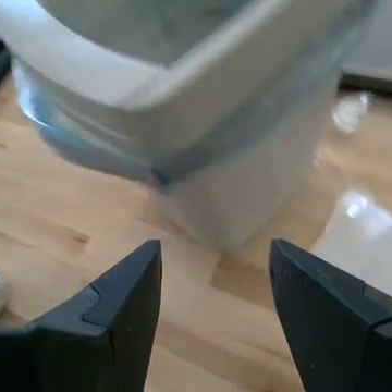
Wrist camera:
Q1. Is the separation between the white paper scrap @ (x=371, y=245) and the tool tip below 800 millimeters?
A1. Yes

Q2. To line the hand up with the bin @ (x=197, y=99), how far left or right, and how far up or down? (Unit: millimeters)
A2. 6 millimeters to the left / 40 millimeters up

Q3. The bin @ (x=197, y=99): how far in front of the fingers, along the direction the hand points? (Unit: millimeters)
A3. 71 millimeters

